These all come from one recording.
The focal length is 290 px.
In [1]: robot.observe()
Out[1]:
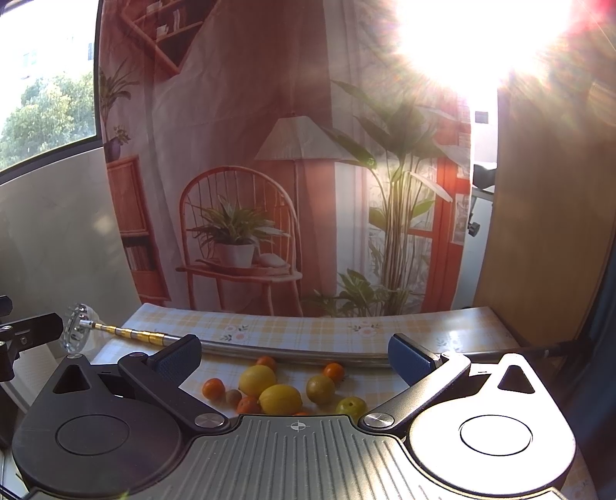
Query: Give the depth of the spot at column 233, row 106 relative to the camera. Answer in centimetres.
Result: 71.2
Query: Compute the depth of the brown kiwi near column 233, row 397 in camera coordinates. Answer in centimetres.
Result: 43.6
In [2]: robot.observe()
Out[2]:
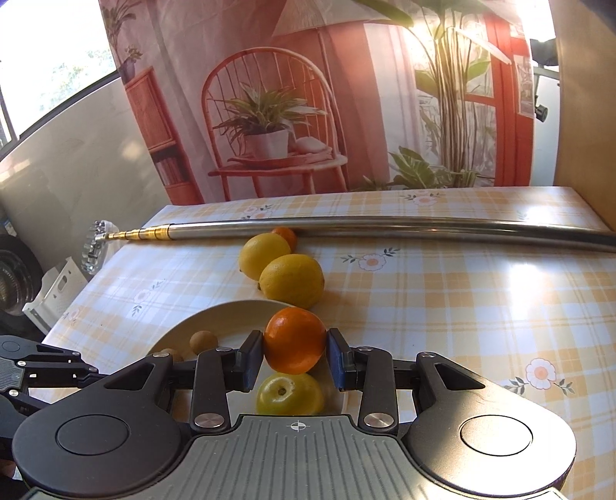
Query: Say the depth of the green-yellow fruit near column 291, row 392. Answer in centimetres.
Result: 17.4
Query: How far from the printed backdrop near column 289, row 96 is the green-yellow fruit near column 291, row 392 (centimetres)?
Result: 70.6
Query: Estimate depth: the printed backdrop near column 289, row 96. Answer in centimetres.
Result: 64.7
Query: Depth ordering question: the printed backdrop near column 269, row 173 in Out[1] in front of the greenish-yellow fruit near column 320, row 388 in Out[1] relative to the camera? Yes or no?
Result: No
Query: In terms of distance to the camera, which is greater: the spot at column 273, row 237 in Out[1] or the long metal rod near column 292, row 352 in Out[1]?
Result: spot at column 273, row 237 in Out[1]
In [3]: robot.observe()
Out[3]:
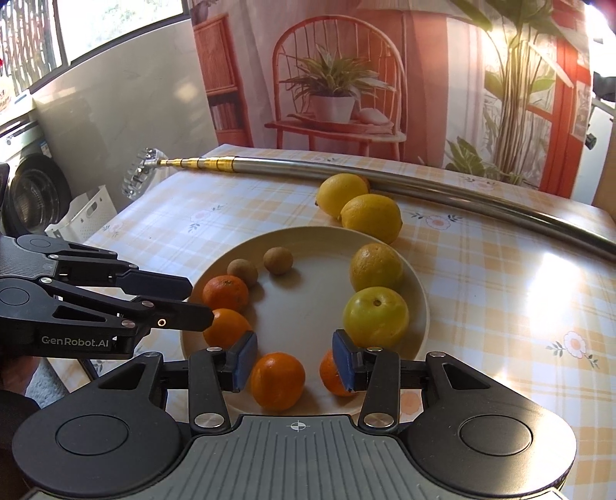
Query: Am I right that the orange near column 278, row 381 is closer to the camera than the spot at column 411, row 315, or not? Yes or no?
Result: Yes
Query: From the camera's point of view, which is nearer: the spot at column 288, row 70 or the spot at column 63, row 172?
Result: spot at column 288, row 70
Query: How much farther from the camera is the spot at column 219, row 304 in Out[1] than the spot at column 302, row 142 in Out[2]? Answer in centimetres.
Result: 31.3
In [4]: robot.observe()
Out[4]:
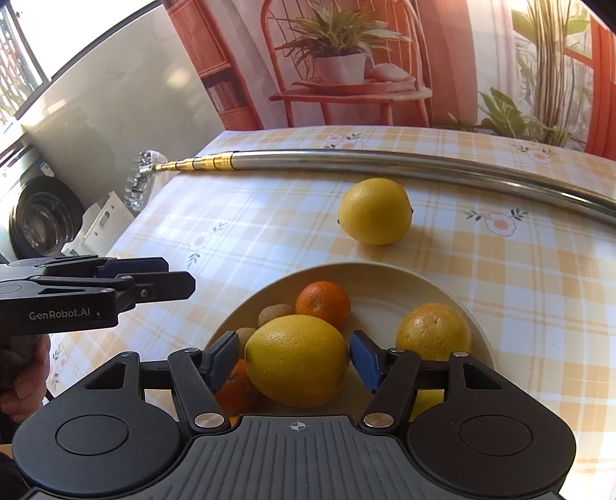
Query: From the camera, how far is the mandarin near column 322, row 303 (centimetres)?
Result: 18.4
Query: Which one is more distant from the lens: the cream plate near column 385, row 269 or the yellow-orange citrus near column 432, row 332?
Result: cream plate
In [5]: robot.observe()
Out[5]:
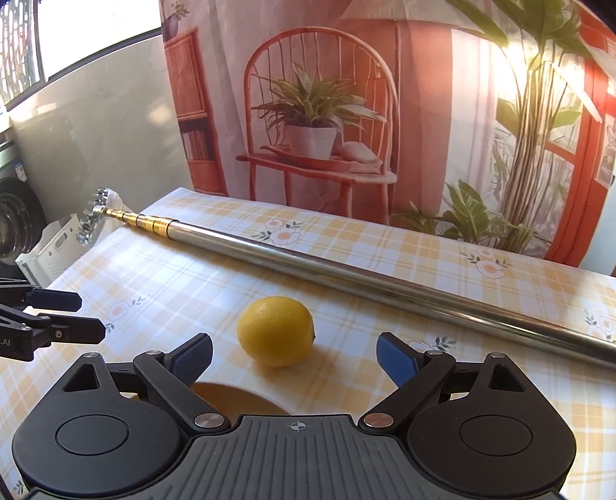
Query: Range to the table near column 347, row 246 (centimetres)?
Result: 35.1
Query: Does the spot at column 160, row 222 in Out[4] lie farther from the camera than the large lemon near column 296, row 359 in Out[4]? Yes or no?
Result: Yes
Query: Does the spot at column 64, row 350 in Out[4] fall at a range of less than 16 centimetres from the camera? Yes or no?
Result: No
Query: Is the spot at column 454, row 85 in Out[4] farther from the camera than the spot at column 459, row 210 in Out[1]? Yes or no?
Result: No
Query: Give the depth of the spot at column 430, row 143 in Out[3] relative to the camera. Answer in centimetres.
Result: 66.1
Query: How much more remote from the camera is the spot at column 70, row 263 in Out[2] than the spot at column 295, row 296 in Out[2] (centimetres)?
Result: 76.3
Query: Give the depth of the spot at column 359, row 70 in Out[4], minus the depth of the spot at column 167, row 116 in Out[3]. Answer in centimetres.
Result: -54.6
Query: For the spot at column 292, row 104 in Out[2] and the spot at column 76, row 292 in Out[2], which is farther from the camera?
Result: spot at column 76, row 292 in Out[2]
